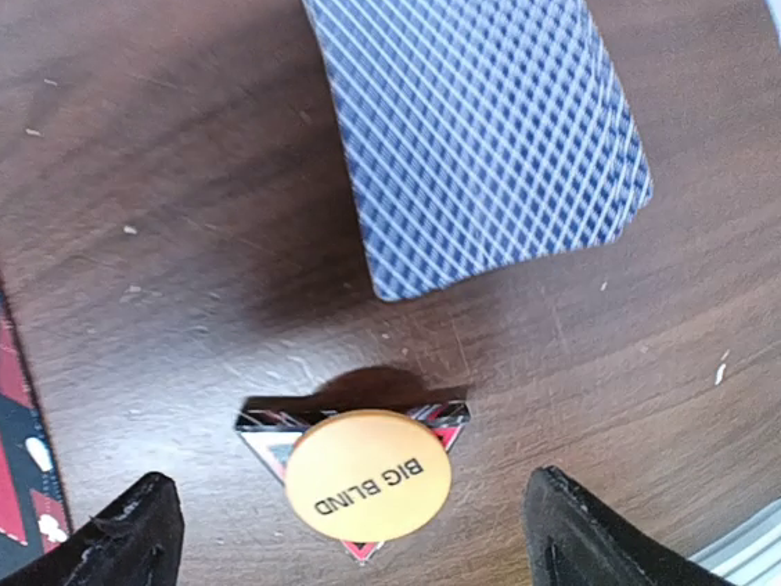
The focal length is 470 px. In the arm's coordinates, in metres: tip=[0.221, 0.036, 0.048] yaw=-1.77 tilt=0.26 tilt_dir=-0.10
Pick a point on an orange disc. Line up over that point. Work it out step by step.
Orange disc: pixel (370, 471)
Going straight down, the gripper lands at: (353, 435)
Error right in the picture: about 0.005 m
Error up in the picture: about -0.012 m
Picture right, in the arm's axes = (cos(yaw), sin(yaw)) = (cos(-1.77), sin(-1.77)) = (-0.198, -0.980)
Picture up, in the arm's axes = (-sin(yaw), cos(yaw)) = (0.980, -0.198)
Move = error right * picture right + error up * picture up = 0.005 * (-0.198, -0.980) + (-0.012) * (0.980, -0.198) = (-0.013, -0.003) m
Target = tip + move = (0.221, 0.036) + (-0.013, -0.003) = (0.208, 0.033) m
Distance to move = sqrt((-0.013)^2 + (-0.003)^2) = 0.013 m
Lined up to begin with (within 0.02 m)? 0.013 < 0.02, so yes
